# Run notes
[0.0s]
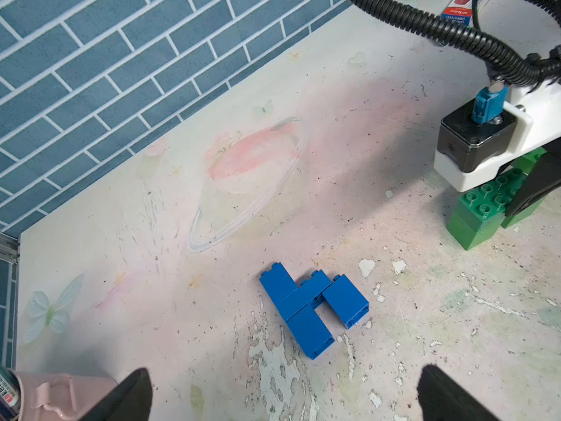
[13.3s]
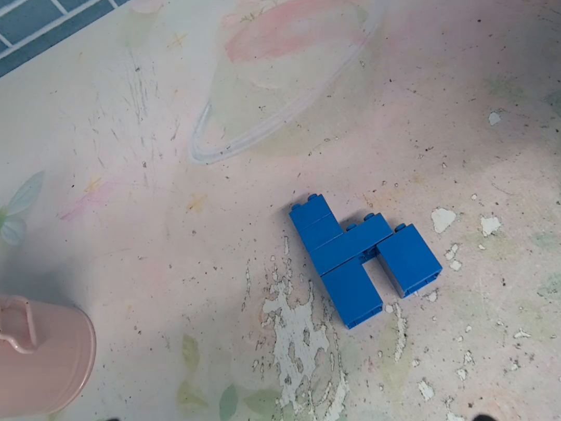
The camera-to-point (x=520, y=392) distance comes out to 23 centimetres.
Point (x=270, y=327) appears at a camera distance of 29 centimetres.
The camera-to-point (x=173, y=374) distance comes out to 30 centimetres.
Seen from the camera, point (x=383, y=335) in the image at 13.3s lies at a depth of 27 centimetres.
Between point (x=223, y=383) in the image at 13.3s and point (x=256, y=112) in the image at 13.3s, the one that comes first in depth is point (x=223, y=383) in the image at 13.3s.
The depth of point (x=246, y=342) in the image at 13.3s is 29 centimetres.
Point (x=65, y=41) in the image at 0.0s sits 42 centimetres from the camera.
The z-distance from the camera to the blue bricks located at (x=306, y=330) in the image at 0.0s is 27 centimetres.
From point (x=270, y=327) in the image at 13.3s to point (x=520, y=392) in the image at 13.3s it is 19 centimetres.
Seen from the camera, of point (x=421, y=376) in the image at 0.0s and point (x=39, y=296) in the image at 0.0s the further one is point (x=39, y=296) in the image at 0.0s.
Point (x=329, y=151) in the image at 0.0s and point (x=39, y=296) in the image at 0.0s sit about 51 centimetres from each other.
